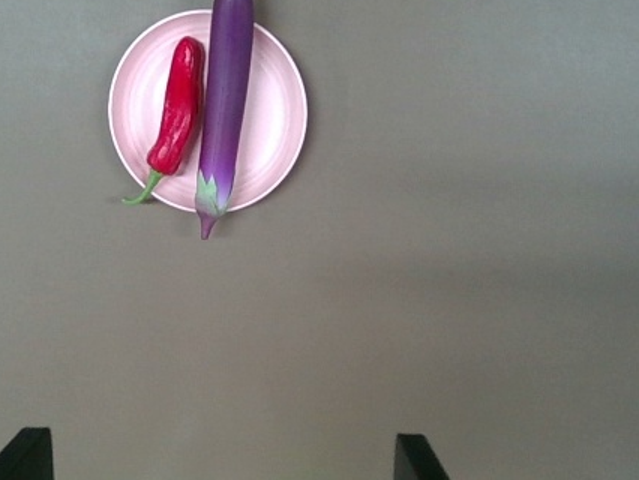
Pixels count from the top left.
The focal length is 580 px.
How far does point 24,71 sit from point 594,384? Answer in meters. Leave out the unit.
0.720

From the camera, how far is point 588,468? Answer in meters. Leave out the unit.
0.729

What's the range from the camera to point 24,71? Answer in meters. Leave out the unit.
0.572

